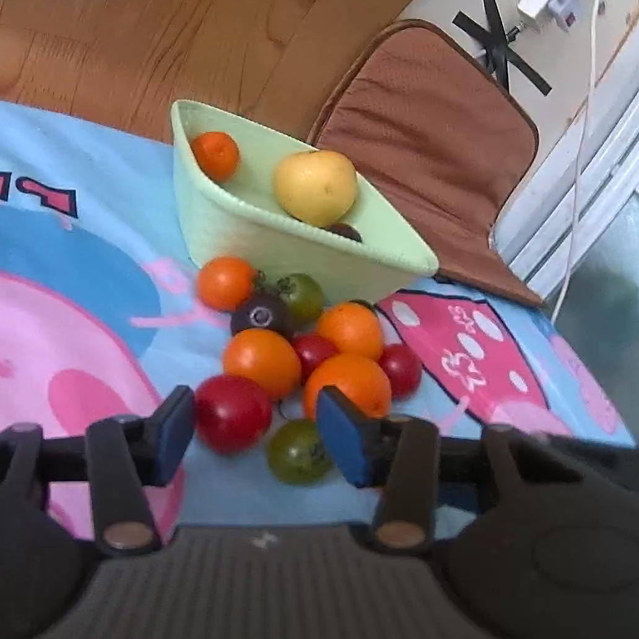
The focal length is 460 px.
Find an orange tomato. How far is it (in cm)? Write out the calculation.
Location: (257, 355)
Opposite edges: (229, 341), (299, 380)
Size in the image = √((299 − 229)² + (380 − 341)²) = 80 px
Physical size ≈ 3.4 cm
Distance = focal length × physical size ÷ size in the image = 460 × 3.4 ÷ 80 = 19.6 cm
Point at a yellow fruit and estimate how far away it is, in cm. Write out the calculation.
Location: (316, 187)
Opposite edges: (274, 194), (357, 184)
Size in the image = √((357 − 274)² + (194 − 184)²) = 84 px
Physical size ≈ 6.3 cm
Distance = focal length × physical size ÷ size in the image = 460 × 6.3 ÷ 84 = 34.5 cm
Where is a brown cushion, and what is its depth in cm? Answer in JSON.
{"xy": [423, 122], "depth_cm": 49.1}
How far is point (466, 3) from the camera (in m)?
0.413
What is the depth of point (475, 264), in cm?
51.0
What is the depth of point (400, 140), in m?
0.503
